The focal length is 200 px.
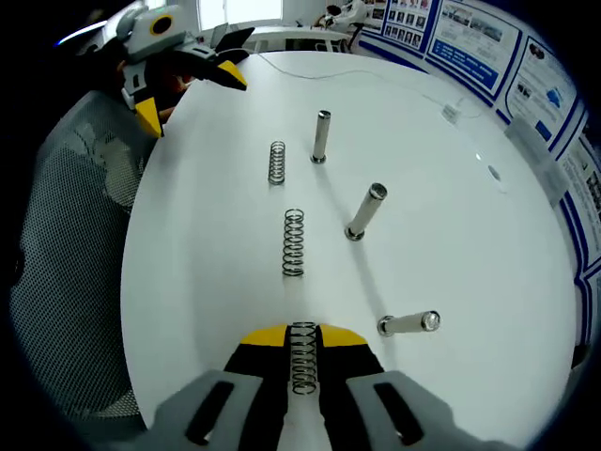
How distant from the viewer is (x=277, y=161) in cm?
19.7

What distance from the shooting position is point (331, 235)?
16.3cm

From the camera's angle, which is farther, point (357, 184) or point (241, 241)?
point (357, 184)

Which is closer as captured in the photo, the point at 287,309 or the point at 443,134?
the point at 287,309

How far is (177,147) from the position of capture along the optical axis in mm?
211

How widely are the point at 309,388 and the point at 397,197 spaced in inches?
7.48

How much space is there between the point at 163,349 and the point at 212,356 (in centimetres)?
4.7

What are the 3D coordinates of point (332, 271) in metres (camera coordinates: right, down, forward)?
(0.022, 0.030, 0.149)

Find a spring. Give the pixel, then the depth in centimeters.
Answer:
(302, 365), 11.6 centimeters

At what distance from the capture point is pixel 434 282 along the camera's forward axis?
0.483 feet

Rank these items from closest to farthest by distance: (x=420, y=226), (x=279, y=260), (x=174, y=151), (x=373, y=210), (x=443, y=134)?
1. (x=373, y=210)
2. (x=279, y=260)
3. (x=420, y=226)
4. (x=174, y=151)
5. (x=443, y=134)

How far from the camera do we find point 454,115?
0.933ft

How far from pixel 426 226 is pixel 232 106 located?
324 millimetres

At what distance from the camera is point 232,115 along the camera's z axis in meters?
0.245

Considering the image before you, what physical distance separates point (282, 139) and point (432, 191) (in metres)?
0.191

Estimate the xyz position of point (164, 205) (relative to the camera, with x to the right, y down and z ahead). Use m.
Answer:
(-0.146, -0.028, 0.169)

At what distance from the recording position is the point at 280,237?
0.160m

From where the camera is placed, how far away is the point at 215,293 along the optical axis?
135 mm
